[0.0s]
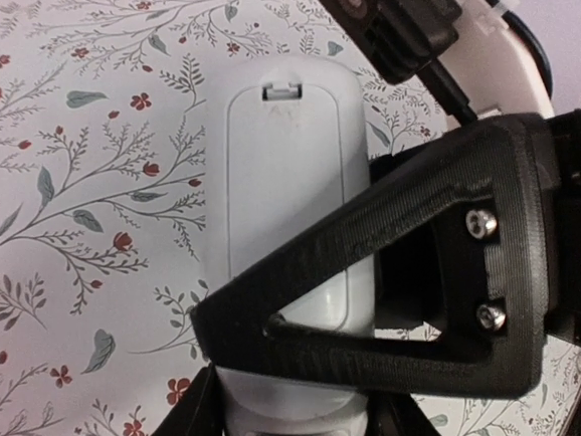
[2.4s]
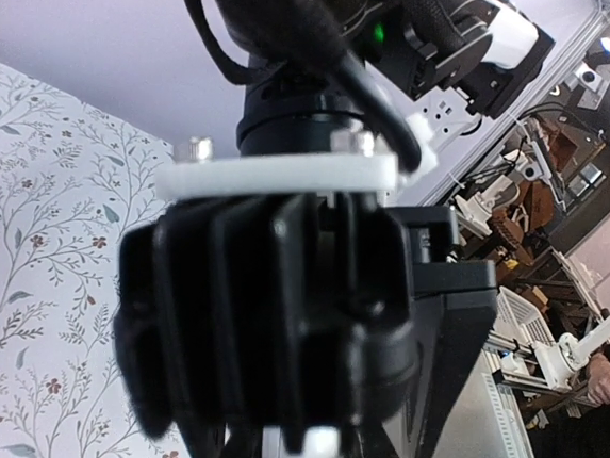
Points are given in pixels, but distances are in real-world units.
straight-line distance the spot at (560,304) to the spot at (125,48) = 361.9 cm
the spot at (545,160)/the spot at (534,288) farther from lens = the spot at (534,288)
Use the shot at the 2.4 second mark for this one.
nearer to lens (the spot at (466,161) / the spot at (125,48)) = the spot at (125,48)
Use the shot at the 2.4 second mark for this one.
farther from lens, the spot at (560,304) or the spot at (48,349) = the spot at (560,304)
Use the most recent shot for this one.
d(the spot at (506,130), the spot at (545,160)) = 10.2 cm
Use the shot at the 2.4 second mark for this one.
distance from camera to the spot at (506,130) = 64.3 cm
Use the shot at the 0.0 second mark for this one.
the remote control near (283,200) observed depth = 7.7 cm
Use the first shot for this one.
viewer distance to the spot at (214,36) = 28.5 cm
